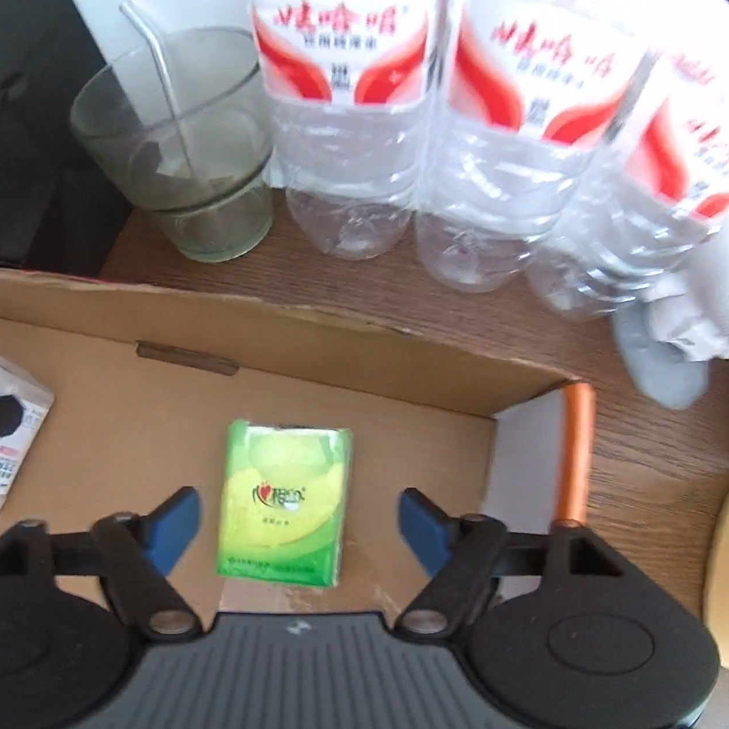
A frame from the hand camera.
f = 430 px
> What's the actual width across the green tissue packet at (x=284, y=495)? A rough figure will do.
5 cm
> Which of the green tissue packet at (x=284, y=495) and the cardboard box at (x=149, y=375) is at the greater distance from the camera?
the cardboard box
